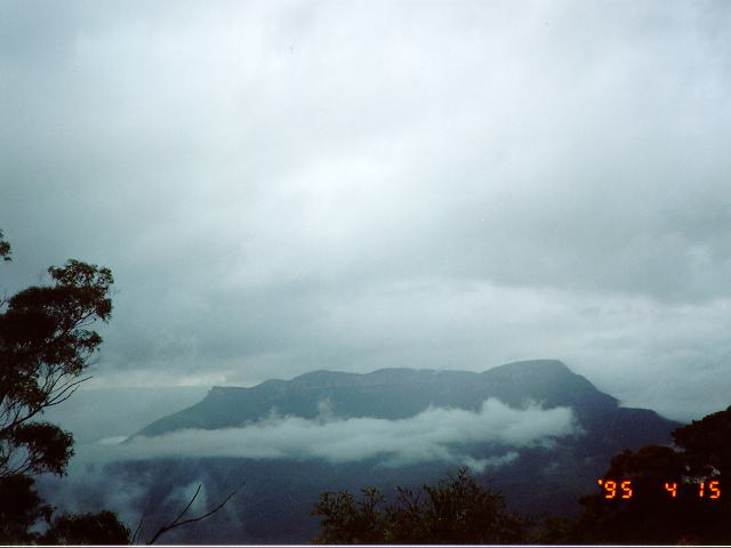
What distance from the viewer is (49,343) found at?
16144 millimetres

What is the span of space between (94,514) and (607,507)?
15.4 metres

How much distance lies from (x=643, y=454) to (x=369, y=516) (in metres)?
10.9

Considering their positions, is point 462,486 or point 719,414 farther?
point 719,414

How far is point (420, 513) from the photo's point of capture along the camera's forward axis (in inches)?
557

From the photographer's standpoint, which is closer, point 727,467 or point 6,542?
point 6,542

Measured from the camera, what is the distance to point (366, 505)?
1396cm

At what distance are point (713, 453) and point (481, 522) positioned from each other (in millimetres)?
10593

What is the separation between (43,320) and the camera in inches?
624

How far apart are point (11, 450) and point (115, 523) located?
122 inches

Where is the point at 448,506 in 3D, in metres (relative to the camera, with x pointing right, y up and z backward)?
(1.93, -5.40, -14.22)

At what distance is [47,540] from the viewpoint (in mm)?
14633

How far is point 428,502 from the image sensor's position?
14.3m

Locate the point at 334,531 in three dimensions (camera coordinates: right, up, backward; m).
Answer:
(-0.70, -5.78, -13.76)

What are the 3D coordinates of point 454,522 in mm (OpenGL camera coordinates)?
(2013, -5635, -13878)

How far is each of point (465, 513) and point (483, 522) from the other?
1.62ft

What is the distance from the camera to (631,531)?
18.8 meters

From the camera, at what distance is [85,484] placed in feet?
226

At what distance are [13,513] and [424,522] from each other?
10.1m

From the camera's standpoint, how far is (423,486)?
46.0ft
